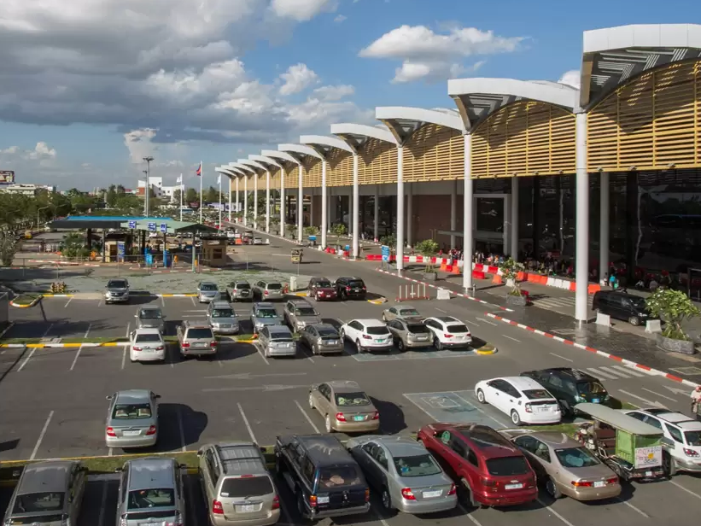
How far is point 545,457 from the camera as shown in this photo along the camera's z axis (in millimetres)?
14245

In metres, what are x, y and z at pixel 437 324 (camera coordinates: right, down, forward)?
(3.54, 2.50, 28.54)

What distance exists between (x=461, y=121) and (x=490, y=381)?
91.3 ft

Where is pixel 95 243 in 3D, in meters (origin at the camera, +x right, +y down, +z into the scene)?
(-25.32, -1.90, 66.96)

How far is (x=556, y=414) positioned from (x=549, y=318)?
58.1ft

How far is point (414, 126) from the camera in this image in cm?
5282

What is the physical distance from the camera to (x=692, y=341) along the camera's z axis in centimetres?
2812

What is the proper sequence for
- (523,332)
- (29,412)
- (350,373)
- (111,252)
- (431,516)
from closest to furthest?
(431,516), (29,412), (350,373), (523,332), (111,252)

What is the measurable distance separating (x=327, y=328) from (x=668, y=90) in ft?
60.5

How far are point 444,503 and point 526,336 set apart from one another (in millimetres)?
20032

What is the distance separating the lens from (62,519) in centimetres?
1047

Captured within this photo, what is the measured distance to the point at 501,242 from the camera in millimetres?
69808

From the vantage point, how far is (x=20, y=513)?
10.4m

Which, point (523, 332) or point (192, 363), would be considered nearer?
point (192, 363)

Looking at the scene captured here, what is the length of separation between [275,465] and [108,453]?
13.0 ft

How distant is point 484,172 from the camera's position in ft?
148

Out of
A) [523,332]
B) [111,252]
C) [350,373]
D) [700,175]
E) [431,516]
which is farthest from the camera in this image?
[111,252]

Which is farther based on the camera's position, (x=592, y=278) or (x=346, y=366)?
(x=592, y=278)

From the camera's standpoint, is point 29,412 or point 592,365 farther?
point 592,365

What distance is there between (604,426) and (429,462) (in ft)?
18.2

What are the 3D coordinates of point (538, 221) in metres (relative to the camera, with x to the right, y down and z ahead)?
(16.54, -3.66, 62.28)

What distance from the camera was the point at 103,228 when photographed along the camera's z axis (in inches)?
2460

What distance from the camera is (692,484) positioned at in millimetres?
15022
